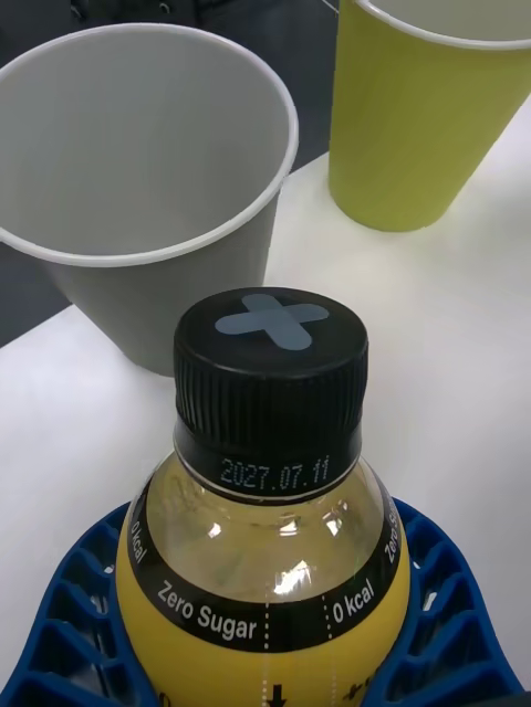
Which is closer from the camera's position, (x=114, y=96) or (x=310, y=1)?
(x=114, y=96)

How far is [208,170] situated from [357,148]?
0.153 meters

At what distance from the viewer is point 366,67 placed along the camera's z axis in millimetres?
355

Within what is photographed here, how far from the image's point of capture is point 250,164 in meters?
0.356

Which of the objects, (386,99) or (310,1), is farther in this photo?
(310,1)

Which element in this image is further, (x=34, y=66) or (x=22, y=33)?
(x=22, y=33)

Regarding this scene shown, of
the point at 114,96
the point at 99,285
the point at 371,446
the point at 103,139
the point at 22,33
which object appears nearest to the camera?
the point at 99,285

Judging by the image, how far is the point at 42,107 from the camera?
1.015 ft

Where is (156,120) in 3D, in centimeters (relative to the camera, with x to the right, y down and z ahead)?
(-9.0, -19.8, 36.2)

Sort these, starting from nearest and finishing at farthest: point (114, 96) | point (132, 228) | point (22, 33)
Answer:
point (114, 96) → point (132, 228) → point (22, 33)

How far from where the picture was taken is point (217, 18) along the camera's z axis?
1822mm

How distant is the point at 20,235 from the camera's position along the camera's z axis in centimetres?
29.8

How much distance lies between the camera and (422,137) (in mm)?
385

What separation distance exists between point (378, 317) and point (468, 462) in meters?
0.169

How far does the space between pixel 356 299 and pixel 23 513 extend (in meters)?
0.386

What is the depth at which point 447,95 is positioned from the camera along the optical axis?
0.341 m

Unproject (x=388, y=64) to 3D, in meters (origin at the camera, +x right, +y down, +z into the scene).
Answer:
(0.098, -0.228, 0.336)

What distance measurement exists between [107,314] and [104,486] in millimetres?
182

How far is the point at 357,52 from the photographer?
35.3cm

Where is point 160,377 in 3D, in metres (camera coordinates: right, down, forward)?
(-0.103, 0.021, 0.434)

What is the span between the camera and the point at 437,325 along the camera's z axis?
0.467 metres

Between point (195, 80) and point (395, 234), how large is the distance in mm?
289

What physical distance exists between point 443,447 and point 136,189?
383 millimetres
